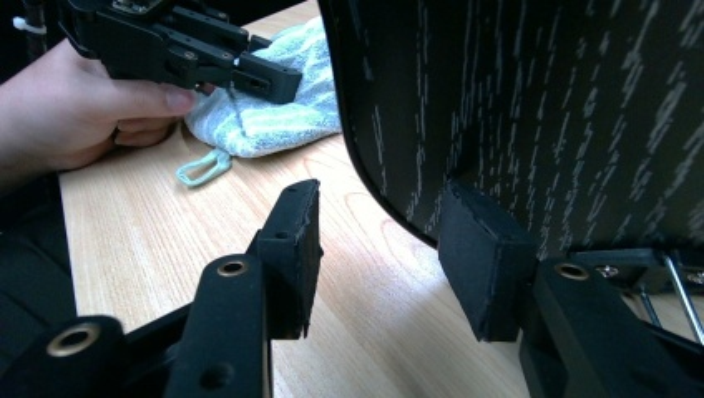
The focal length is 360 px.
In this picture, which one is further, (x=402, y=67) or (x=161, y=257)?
(x=161, y=257)

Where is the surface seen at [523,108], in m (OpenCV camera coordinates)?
(0.047, -0.025, 0.098)

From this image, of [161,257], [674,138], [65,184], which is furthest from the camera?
[65,184]

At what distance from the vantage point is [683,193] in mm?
104

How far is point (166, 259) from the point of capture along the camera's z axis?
183 millimetres

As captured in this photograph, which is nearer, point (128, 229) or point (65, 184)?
point (128, 229)

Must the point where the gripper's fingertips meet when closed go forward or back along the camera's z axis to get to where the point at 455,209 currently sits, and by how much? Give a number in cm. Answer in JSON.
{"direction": "back", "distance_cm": 2.1}

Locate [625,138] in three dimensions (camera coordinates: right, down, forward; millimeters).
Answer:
(74, -16, 97)

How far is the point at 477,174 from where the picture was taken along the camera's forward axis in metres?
0.099

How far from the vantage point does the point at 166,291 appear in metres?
0.168

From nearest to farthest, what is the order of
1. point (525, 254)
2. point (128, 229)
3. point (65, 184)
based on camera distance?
point (525, 254) < point (128, 229) < point (65, 184)

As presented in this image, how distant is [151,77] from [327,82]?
0.103 m

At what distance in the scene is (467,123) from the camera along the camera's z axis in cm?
10.5

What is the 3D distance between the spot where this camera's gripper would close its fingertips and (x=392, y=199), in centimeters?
1.6

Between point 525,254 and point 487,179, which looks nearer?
point 525,254

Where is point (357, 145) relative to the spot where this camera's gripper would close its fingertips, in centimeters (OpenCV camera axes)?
(-0.7, -2.5, 0.9)

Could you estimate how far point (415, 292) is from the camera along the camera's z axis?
145 mm

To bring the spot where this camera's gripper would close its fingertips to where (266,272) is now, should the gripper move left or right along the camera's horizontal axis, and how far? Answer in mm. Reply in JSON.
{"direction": "left", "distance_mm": 26}

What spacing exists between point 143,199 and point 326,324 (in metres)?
0.155

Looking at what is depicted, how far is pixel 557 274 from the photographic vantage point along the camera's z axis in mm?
68

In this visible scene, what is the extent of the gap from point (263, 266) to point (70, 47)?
0.227 m

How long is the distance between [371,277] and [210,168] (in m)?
0.140

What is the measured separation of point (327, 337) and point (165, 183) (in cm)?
16.1

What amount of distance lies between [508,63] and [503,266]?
52 millimetres

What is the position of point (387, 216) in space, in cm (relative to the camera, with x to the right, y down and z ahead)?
(1.8, 0.9, 17.8)

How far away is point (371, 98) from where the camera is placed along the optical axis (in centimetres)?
10.7

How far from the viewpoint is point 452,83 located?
0.098 m
